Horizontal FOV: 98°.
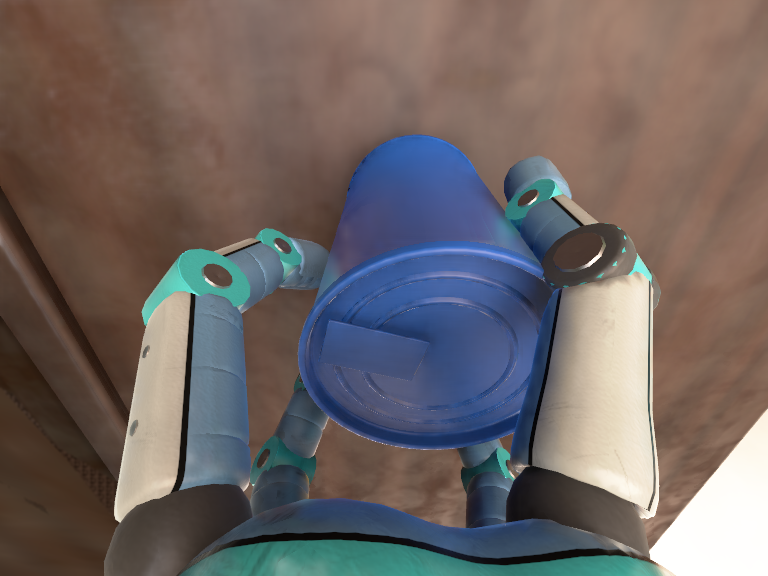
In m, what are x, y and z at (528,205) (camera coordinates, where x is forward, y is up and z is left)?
(0.083, 0.020, -0.036)

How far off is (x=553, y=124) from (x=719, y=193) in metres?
0.107

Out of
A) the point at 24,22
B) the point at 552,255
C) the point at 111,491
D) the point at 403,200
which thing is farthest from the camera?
the point at 111,491

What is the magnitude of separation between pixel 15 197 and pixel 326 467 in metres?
0.263

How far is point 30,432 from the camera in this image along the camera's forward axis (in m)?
0.194

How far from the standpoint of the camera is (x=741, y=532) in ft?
3.307

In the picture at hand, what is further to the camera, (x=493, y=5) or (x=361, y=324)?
(x=493, y=5)

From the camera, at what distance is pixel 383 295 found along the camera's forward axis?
0.073m

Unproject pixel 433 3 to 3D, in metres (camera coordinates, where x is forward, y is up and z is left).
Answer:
(0.134, 0.114, -0.020)

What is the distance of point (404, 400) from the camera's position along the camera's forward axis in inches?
3.66

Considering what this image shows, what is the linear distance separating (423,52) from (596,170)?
4.11 inches

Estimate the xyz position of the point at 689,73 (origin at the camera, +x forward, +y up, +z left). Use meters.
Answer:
(0.152, 0.097, -0.139)

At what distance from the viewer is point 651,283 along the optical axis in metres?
0.059

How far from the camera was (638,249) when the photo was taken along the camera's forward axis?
0.197m

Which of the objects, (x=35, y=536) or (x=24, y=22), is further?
(x=35, y=536)

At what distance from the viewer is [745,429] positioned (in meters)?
0.294

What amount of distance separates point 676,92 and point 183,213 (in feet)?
0.798

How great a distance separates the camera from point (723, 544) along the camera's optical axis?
982mm

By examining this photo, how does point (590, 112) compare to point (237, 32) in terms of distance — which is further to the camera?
point (590, 112)

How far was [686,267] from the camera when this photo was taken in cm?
20.5

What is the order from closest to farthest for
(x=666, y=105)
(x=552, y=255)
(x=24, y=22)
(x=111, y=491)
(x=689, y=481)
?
(x=552, y=255), (x=24, y=22), (x=666, y=105), (x=111, y=491), (x=689, y=481)

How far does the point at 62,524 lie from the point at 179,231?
20.6cm

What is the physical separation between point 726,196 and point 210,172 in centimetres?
27.1
